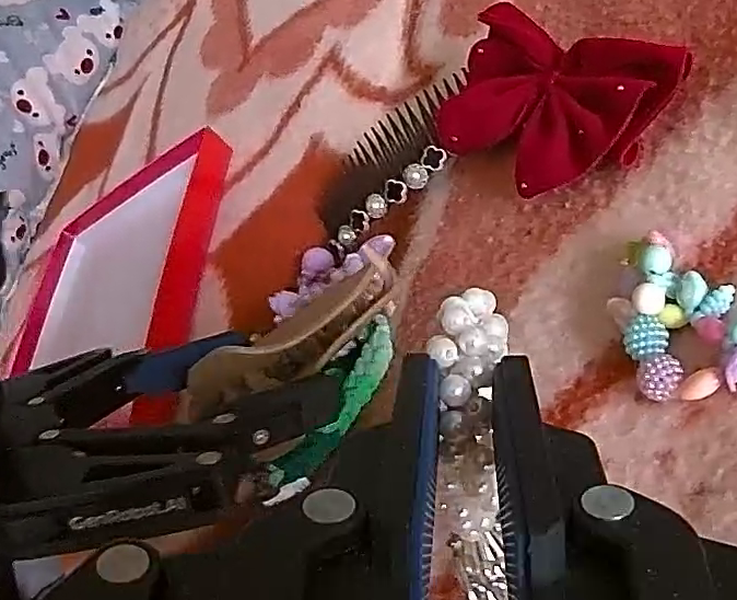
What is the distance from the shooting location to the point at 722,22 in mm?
218

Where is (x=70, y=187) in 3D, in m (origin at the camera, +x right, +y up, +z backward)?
(-0.341, 0.115, -0.707)

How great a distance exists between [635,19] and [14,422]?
0.301 m

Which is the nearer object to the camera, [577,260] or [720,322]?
[720,322]

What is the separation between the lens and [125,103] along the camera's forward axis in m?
0.685

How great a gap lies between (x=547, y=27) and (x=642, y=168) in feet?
0.423

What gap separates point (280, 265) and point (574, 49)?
0.203 meters

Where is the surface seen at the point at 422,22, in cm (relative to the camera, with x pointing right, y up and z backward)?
(3.3, 17.9, -41.1)

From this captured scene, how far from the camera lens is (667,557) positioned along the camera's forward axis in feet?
0.212

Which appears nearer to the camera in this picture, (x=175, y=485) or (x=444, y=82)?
(x=175, y=485)

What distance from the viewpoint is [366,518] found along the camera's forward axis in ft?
0.261

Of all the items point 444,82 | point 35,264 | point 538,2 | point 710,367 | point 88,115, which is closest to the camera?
point 710,367

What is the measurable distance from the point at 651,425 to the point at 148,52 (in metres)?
0.676

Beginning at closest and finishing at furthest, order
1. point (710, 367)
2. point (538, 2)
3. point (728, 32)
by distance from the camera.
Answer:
point (710, 367)
point (728, 32)
point (538, 2)

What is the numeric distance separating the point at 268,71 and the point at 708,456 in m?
0.442

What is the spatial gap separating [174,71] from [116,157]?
0.105 metres

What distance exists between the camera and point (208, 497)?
18.9cm

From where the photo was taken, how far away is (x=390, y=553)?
7.6cm

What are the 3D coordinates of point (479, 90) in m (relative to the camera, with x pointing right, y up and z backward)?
(0.049, 0.094, -0.290)

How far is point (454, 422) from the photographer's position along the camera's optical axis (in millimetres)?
120

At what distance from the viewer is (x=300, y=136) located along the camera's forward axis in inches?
17.03

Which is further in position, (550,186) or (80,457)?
(550,186)

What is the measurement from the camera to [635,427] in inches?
6.86
